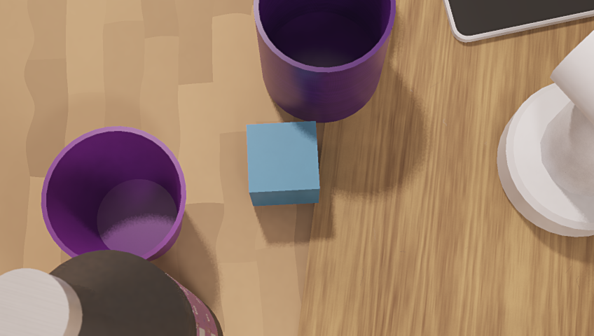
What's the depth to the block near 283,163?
549 millimeters.
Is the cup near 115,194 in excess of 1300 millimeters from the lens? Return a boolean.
False
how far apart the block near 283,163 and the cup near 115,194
125 millimeters.
